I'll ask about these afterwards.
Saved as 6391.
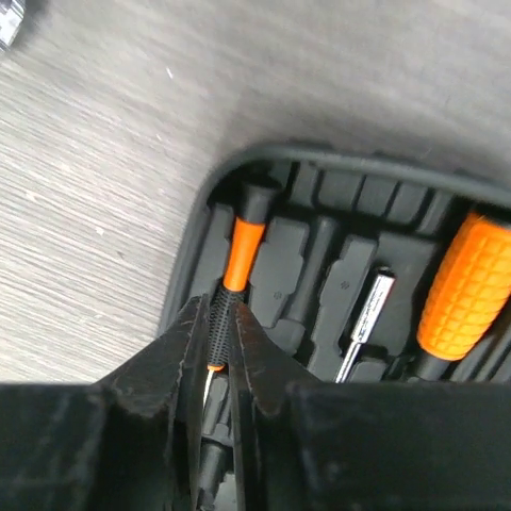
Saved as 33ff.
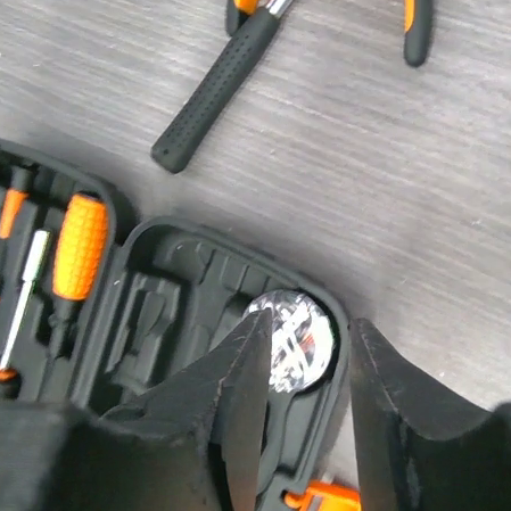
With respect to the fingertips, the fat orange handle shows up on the left side of the frame.
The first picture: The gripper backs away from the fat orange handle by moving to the left.
